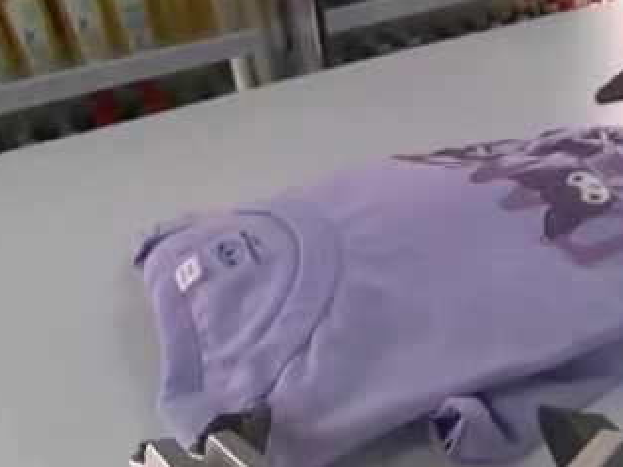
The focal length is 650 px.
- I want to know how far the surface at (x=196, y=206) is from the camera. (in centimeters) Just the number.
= 43.7
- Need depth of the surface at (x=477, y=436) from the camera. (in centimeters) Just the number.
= 22.7
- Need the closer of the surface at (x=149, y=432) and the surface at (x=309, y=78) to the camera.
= surface at (x=149, y=432)
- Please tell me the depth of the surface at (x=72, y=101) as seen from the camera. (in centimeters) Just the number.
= 124.6
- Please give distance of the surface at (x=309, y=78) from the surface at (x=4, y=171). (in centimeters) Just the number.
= 26.9
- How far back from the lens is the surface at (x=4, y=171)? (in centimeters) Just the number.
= 52.5
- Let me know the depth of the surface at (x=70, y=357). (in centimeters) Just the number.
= 32.5
